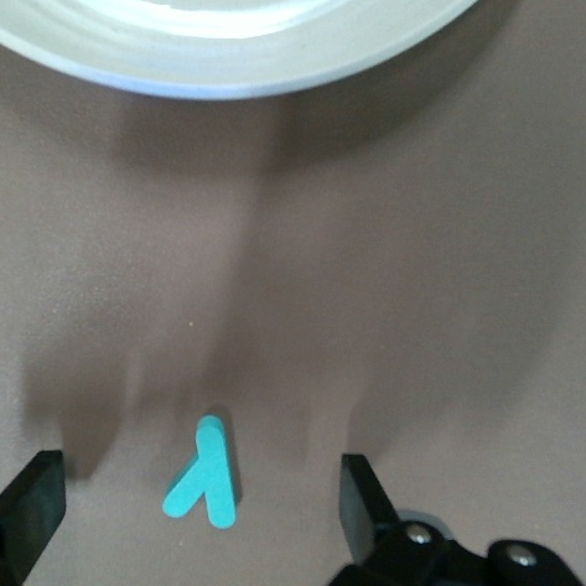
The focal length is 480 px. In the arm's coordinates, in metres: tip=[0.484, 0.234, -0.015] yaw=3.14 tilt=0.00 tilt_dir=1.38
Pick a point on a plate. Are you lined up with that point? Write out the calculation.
Plate: pixel (165, 43)
Where the gripper would land: (206, 465)
Offset right in the picture ≈ -0.007 m
Offset up in the picture ≈ 0.129 m
Picture right, in the arm's axes = (cos(yaw), sin(yaw)) = (cos(3.14), sin(3.14)) = (-1.000, 0.002)
Picture up, in the arm's axes = (-sin(yaw), cos(yaw)) = (-0.002, -1.000)
Move = offset right * picture right + offset up * picture up = -0.007 * (-1.000, 0.002) + 0.129 * (-0.002, -1.000) = (0.007, -0.129) m
Target = tip + move = (0.484, 0.234) + (0.007, -0.129) = (0.491, 0.105) m
Distance to move = sqrt(0.007^2 + (-0.129)^2) = 0.129 m
Lined up (within 0.02 m)? 0.129 >= 0.02, so no
